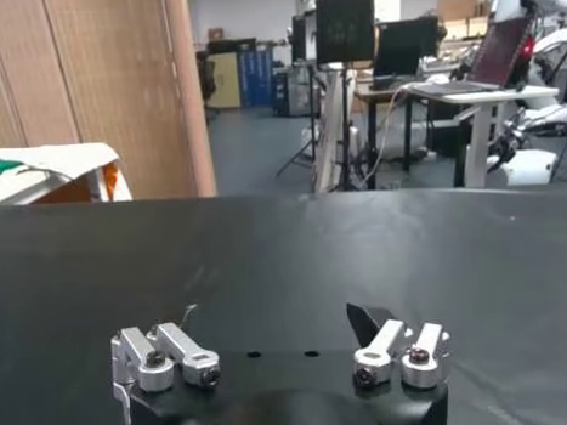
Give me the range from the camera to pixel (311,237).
approximately 1.6 feet
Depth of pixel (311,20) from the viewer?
approximately 9.3 feet
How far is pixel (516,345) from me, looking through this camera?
approximately 1.0 feet
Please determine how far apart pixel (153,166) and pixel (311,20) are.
approximately 5.4 feet
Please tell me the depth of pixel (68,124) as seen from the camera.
approximately 5.9 feet
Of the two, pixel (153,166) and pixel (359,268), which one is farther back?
pixel (153,166)
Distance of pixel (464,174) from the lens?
approximately 7.5 feet
